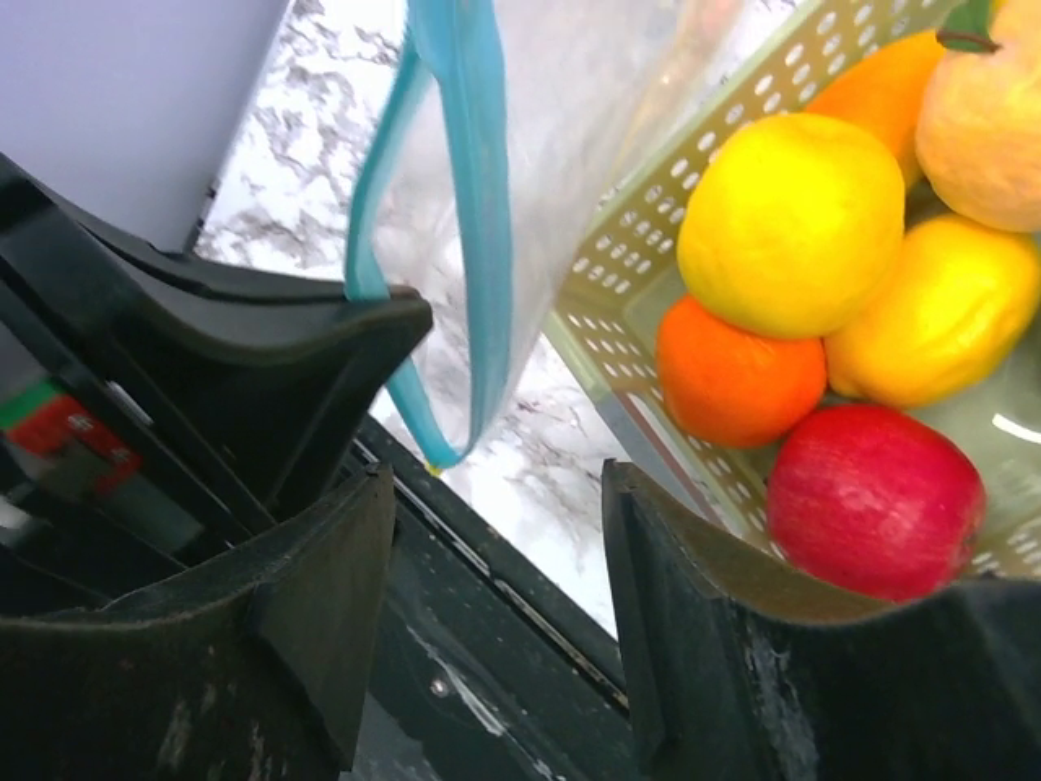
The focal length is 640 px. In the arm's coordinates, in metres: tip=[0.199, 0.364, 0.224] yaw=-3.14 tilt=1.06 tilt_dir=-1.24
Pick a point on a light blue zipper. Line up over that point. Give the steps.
Light blue zipper: pixel (452, 47)
Going straight down, the gripper lands at: (678, 466)
Offset right in the image ≈ 0.027 m, after correcting for the viewing angle (in raw pixels, the point is left of the landing spot)
Offset up in the image ≈ 0.068 m
Image right, in the arm's axes = (cos(yaw), sin(yaw)) = (cos(-3.14), sin(-3.14)) = (-1.000, -0.002)
Image up, in the arm's axes = (-sin(yaw), cos(yaw)) = (0.002, -1.000)
Move = offset right * image right + offset up * image up = 0.027 * (-1.000, -0.002) + 0.068 * (0.002, -1.000) = (-0.027, -0.068) m
Goal = tip + move = (0.199, 0.364) + (-0.027, -0.068) = (0.172, 0.296) m
Length of the move = sqrt((-0.027)^2 + (-0.068)^2) = 0.073 m
Already lined up (within 0.02 m)? 0.073 >= 0.02, so no
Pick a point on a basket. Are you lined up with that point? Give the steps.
Basket: pixel (623, 283)
Going straight down, the gripper lands at: (678, 466)
Offset right in the image ≈ -0.040 m
Offset up in the image ≈ 0.095 m
Image right, in the arm's axes = (cos(yaw), sin(yaw)) = (cos(-3.14), sin(-3.14)) = (-1.000, -0.002)
Image up, in the arm's axes = (-sin(yaw), cos(yaw)) = (0.002, -1.000)
Move = offset right * image right + offset up * image up = -0.040 * (-1.000, -0.002) + 0.095 * (0.002, -1.000) = (0.040, -0.095) m
Goal = tip + move = (0.199, 0.364) + (0.040, -0.095) = (0.239, 0.269) m
Length of the move = sqrt(0.040^2 + (-0.095)^2) = 0.103 m
Lined up (within 0.02 m)? 0.103 >= 0.02, so no
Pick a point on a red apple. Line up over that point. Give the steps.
Red apple: pixel (875, 503)
Going straight down, the gripper lands at: (678, 466)
Offset right in the image ≈ 0.073 m
Offset up in the image ≈ -0.013 m
Image right, in the arm's axes = (cos(yaw), sin(yaw)) = (cos(-3.14), sin(-3.14)) = (-1.000, -0.002)
Image up, in the arm's axes = (-sin(yaw), cos(yaw)) = (0.002, -1.000)
Move = offset right * image right + offset up * image up = 0.073 * (-1.000, -0.002) + (-0.013) * (0.002, -1.000) = (-0.073, 0.013) m
Goal = tip + move = (0.199, 0.364) + (-0.073, 0.013) = (0.126, 0.377) m
Length of the move = sqrt((-0.073)^2 + 0.013^2) = 0.074 m
Already lined up (within 0.02 m)? 0.074 >= 0.02, so no
